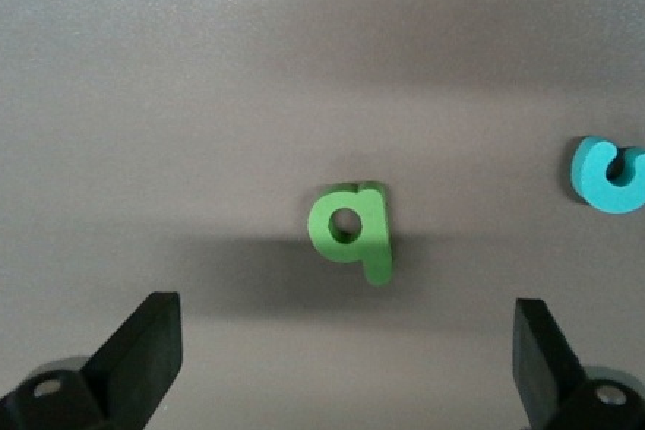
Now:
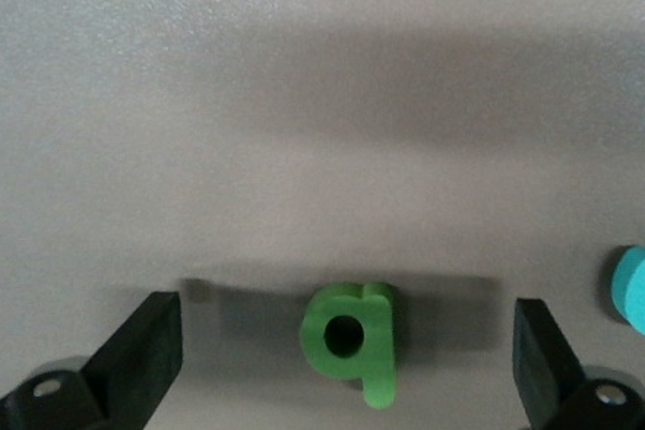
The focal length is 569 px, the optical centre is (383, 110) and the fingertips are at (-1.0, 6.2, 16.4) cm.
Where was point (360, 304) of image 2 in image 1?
[357, 198]
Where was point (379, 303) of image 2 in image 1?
[373, 196]
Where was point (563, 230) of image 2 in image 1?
[527, 127]
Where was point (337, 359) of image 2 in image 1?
[340, 244]
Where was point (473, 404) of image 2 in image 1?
[459, 280]
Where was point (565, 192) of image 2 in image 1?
[532, 105]
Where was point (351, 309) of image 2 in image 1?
[350, 202]
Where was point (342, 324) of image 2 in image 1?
[343, 215]
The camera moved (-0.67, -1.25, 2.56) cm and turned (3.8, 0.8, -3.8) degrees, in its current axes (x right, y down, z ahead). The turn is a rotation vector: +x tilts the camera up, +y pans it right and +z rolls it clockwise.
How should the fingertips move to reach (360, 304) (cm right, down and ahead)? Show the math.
Match in image 1: (357, 198)
Lens distortion: small
With the camera's turn undone = (357, 198) rotated by (-3.8, -0.8, 3.8) degrees = (342, 235)
Disparity in y = 235 - 304 = -69 px
Pixels from centre = 235 - 110 = 125 px
Depth = (focal length * move down - pixels from centre * move ahead) / disparity = (569 * (-1.25) - 125 * 2.56) / (-69) = (-711.25 - 320) / (-69) = -1031.25 / (-69) = 14.9 cm
Right of the camera = (x - centre x) * depth / focal length = (360 - 383) * 14.9 / 569 = -0.6 cm
Down from the camera = (y - centre y) * depth / focal length = (304 - 110) * 14.9 / 569 = 5.1 cm
Offset = (right, down, depth) - fingertips = (-0.6, 5.1, 14.9) - (-1.0, 6.2, 16.4) = (0.4, -1.1, -1.5) cm
Between the fingers? maybe
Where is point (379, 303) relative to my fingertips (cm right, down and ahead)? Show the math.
Match in image 1: (373, 196)
Lens distortion: small
With the camera's turn undone = (373, 196) rotated by (-3.8, -0.8, 3.8) degrees = (358, 234)
Disparity in y = 234 - 303 = -69 px
Pixels from centre = 234 - 110 = 124 px
Depth = (focal length * move down - pixels from centre * move ahead) / disparity = (569 * (-1.25) - 124 * 2.56) / (-69) = (-711.25 - 317.44) / (-69) = -1028.69 / (-69) = 14.9 cm
Right of the camera = (x - centre x) * depth / focal length = (379 - 383) * 14.9 / 569 = -0.1 cm
Down from the camera = (y - centre y) * depth / focal length = (303 - 110) * 14.9 / 569 = 5.1 cm
Offset = (right, down, depth) - fingertips = (-0.1, 5.1, 14.9) - (-1.0, 6.2, 16.4) = (0.9, -1.1, -1.5) cm
Between the fingers? maybe
